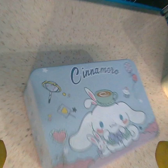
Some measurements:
Along the gripper's pointing direction, the pale blue cartoon tin seen at x=89, y=117 lies ahead of the fingertips by 0.08m.
To center on the pale blue cartoon tin seen at x=89, y=117, the arm must translate right.
